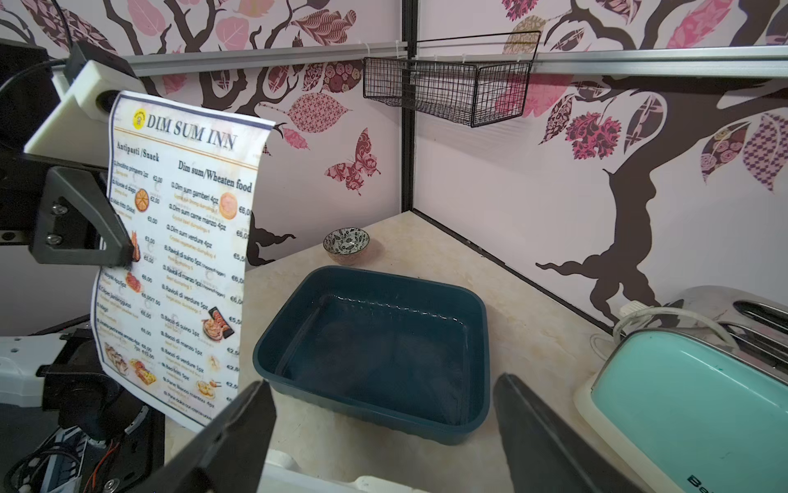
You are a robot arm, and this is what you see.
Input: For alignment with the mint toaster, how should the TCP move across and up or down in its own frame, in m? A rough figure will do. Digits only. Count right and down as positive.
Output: +0.31, +0.18
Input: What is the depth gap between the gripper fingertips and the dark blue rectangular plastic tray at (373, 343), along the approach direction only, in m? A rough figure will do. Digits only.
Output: 0.31
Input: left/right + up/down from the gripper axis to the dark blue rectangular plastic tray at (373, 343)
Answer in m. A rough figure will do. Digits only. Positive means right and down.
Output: -0.02, +0.30
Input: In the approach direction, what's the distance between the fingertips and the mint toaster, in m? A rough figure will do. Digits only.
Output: 0.13
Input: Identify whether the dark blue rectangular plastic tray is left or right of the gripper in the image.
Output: left
